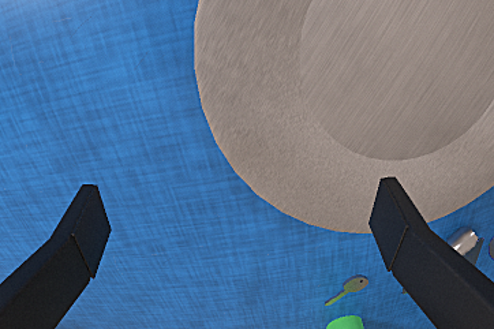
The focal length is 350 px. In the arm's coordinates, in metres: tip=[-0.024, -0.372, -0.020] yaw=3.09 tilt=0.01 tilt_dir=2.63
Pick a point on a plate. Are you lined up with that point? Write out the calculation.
Plate: at (382, 25)
Going straight down, the gripper lands at: (236, 117)
Offset right in the image ≈ 0.079 m
Offset up in the image ≈ 0.047 m
Image right, in the arm's axes = (cos(yaw), sin(yaw)) = (cos(3.09), sin(3.09)) = (-0.999, 0.052)
Image up, in the arm's axes = (-sin(yaw), cos(yaw)) = (-0.052, -0.999)
Move = offset right × image right + offset up × image up = 0.079 × (-0.999, 0.052) + 0.047 × (-0.052, -0.999) = (-0.081, -0.043) m
Target = tip + move = (-0.024, -0.372) + (-0.081, -0.043) = (-0.105, -0.415) m
Length of the move = √((-0.081)² + (-0.043)²) = 0.092 m
Lined up (within 0.02 m)? 0.092 ≥ 0.02, so no
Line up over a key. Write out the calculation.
Key: at (350, 287)
Going straight down, the gripper lands at: (236, 117)
Offset right in the image ≈ 0.098 m
Offset up in the image ≈ -0.181 m
Image right, in the arm's axes = (cos(yaw), sin(yaw)) = (cos(3.09), sin(3.09)) = (-0.999, 0.052)
Image up, in the arm's axes = (-sin(yaw), cos(yaw)) = (-0.052, -0.999)
Move = offset right × image right + offset up × image up = 0.098 × (-0.999, 0.052) + (-0.181) × (-0.052, -0.999) = (-0.088, 0.186) m
Target = tip + move = (-0.024, -0.372) + (-0.088, 0.186) = (-0.112, -0.186) m
Length of the move = √((-0.088)² + 0.186²) = 0.206 m
Lined up to begin with (within 0.02 m)? 0.206 ≥ 0.02, so no
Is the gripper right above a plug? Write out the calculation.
Plug: at (463, 239)
Going straight down, the gripper lands at: (236, 117)
Offset right in the image ≈ 0.187 m
Offset up in the image ≈ -0.120 m
Image right, in the arm's axes = (cos(yaw), sin(yaw)) = (cos(3.09), sin(3.09)) = (-0.999, 0.052)
Image up, in the arm's axes = (-sin(yaw), cos(yaw)) = (-0.052, -0.999)
Move = offset right × image right + offset up × image up = 0.187 × (-0.999, 0.052) + (-0.120) × (-0.052, -0.999) = (-0.181, 0.130) m
Target = tip + move = (-0.024, -0.372) + (-0.181, 0.130) = (-0.205, -0.242) m
Length of the move = √((-0.181)² + 0.130²) = 0.223 m
Lined up (within 0.02 m)? 0.223 ≥ 0.02, so no
